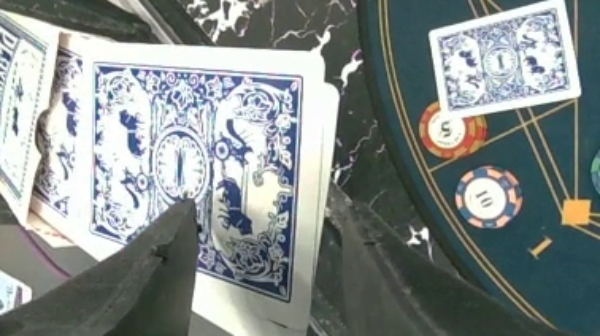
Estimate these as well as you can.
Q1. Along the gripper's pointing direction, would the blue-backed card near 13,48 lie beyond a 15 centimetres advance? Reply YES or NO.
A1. NO

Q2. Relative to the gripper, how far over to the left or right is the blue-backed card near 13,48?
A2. Maybe 9 centimetres to the left.

